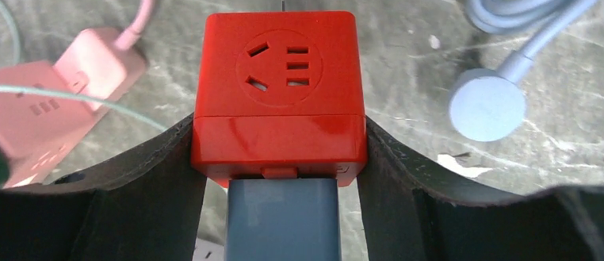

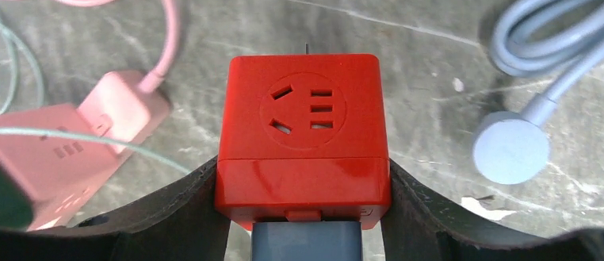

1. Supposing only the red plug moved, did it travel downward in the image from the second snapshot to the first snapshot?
no
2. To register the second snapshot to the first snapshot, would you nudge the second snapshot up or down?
up
